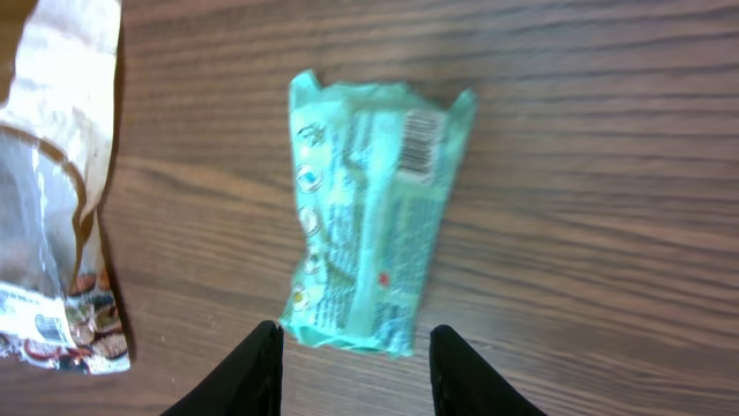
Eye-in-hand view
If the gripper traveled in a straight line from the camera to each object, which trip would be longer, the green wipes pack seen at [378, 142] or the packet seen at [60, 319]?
The packet
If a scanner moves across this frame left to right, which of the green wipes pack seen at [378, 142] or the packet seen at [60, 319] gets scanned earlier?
The packet
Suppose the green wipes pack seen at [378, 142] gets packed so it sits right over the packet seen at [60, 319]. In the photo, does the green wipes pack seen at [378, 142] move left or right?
Left
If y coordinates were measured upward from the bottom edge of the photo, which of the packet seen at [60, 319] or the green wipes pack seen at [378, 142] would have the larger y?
The green wipes pack
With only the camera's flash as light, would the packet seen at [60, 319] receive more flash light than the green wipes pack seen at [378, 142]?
No
